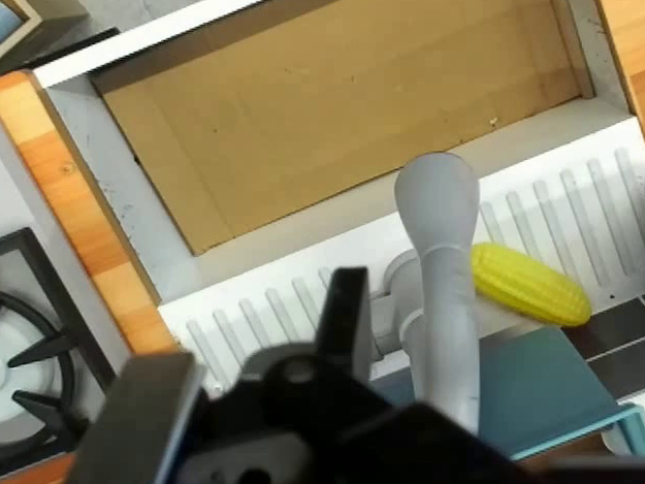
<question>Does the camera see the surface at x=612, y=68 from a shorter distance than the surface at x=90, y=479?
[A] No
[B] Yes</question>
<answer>[A]</answer>
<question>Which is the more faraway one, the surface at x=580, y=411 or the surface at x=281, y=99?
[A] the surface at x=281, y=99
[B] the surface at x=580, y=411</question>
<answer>[A]</answer>
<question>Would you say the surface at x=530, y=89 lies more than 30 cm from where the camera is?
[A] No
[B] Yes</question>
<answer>[B]</answer>
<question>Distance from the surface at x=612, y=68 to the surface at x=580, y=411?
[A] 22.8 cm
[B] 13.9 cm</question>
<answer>[A]</answer>
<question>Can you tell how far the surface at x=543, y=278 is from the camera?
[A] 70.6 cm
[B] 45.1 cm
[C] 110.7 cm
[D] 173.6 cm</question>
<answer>[B]</answer>
